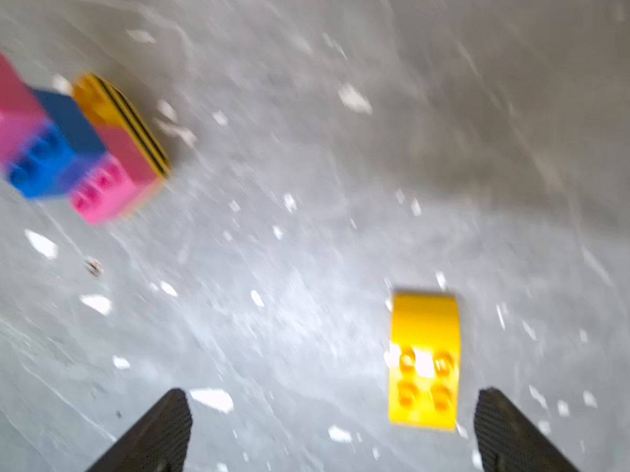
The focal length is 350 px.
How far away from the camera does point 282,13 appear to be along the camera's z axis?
0.167m

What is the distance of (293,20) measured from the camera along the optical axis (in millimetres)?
167

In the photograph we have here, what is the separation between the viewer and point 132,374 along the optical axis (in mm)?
235

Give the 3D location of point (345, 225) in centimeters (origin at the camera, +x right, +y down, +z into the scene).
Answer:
(1.6, -0.6, 18.5)

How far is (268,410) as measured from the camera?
0.220m

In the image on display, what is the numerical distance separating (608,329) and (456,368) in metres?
0.077

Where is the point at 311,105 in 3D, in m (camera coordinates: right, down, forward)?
(-0.001, -0.061, 0.174)

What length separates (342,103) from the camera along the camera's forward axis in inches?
6.74

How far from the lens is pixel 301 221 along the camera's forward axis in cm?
18.9

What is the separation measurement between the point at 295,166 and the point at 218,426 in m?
0.158

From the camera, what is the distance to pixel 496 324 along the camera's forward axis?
0.592ft

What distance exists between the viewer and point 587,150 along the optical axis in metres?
0.155

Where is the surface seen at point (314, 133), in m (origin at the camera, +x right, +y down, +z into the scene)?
(0.000, -0.049, 0.177)

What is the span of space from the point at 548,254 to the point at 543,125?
0.187 ft

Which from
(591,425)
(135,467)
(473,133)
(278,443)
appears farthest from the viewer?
(278,443)

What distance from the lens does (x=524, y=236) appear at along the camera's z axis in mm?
168

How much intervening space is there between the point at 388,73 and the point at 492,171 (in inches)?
2.61

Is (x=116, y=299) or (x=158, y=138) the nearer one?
(x=158, y=138)

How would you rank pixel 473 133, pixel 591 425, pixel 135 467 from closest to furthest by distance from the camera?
pixel 135 467 → pixel 473 133 → pixel 591 425

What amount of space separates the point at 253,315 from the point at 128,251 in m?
0.083

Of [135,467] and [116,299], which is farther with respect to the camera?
[116,299]

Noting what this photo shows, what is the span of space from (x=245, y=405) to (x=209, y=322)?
2.05 inches

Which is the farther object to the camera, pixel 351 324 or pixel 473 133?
pixel 351 324
